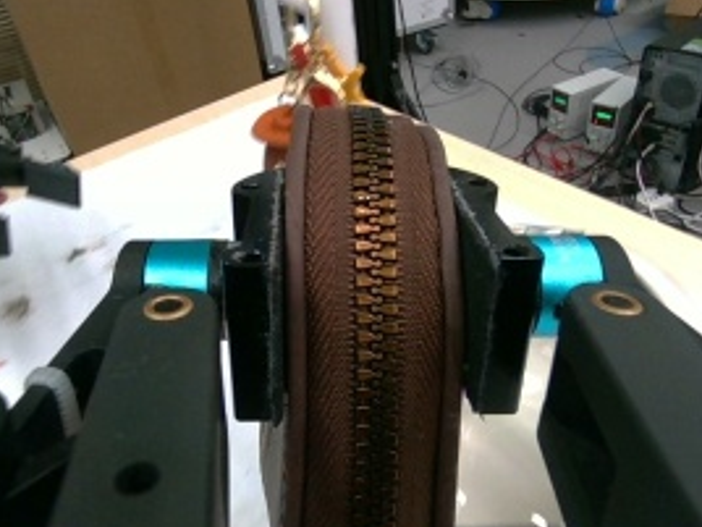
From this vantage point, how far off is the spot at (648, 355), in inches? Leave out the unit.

2.7

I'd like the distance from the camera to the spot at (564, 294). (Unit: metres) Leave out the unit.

0.089

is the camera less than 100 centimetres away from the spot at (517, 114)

no

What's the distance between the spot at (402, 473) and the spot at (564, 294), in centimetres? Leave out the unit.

3.8

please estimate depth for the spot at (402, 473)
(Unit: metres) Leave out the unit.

0.092

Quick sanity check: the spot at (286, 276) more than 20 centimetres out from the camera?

no

